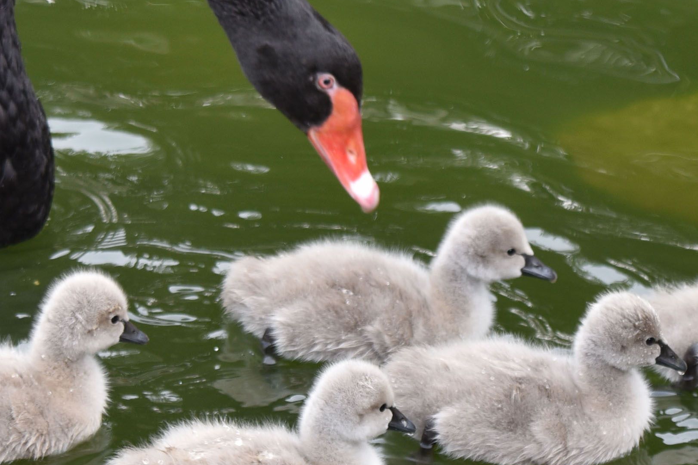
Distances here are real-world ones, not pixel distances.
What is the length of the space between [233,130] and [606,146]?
125 centimetres

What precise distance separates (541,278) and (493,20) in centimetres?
388

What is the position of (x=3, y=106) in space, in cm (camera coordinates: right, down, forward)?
(-106, -38, 1079)

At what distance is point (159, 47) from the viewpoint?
1302cm

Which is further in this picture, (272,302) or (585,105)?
(585,105)

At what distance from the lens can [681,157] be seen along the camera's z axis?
11.9 meters

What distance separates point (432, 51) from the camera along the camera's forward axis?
1305cm

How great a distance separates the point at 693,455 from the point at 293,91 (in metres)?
1.93

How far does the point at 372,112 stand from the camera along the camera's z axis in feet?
40.0

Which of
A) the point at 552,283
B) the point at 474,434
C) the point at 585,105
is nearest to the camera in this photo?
the point at 474,434

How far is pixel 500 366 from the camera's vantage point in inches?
347

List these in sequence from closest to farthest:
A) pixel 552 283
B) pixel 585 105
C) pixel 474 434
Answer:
1. pixel 474 434
2. pixel 552 283
3. pixel 585 105

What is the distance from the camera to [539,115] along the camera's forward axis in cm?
1224

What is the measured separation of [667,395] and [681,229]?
1601 mm

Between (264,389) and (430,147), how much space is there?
259 centimetres

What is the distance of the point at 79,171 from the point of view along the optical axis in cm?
1167

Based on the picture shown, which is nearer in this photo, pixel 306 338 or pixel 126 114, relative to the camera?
pixel 306 338

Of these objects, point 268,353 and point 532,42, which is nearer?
point 268,353

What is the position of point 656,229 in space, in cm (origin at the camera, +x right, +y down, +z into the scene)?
(95, -1, 1095)

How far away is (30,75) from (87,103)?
46 centimetres

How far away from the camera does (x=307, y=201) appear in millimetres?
11151

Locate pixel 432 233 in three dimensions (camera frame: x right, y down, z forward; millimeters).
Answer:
(255, 3, 10869)

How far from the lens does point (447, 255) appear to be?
9.63 m
